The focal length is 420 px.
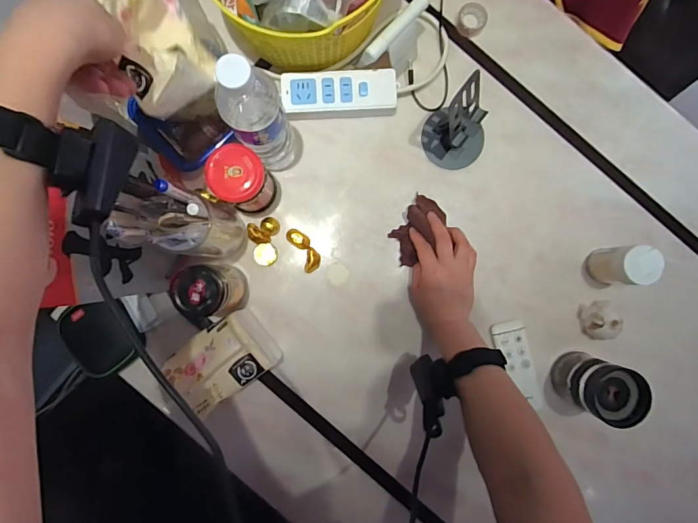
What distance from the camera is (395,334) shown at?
60.2cm

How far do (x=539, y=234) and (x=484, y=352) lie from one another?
21.6 centimetres

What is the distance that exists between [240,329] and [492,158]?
0.423 meters

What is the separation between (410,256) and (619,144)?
364mm

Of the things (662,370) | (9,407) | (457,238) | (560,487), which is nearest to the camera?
(9,407)

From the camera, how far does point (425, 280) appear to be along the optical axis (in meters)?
0.554

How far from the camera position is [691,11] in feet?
1.770

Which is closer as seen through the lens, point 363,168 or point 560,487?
point 560,487

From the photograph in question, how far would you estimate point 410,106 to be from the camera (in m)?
0.598

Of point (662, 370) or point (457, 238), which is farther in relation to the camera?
point (662, 370)

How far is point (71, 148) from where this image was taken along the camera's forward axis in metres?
0.265

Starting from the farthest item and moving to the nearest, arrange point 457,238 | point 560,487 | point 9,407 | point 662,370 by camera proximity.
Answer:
point 662,370 > point 457,238 > point 560,487 > point 9,407

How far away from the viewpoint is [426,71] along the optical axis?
601 millimetres

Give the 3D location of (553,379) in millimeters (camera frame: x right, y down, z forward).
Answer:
(304, 175, 616)

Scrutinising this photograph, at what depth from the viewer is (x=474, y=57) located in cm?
60.9

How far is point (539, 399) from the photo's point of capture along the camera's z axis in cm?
60.1

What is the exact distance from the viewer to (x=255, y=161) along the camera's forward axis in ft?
1.572

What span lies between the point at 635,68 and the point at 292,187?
550 mm

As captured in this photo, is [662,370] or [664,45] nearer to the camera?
[664,45]

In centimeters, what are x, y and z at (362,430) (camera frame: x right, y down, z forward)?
(1.9, 24.3, 59.6)

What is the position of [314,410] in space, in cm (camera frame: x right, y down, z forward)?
(-5.0, 21.5, 59.6)

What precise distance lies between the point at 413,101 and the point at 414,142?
58 mm

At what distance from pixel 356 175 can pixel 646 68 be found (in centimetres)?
46.6
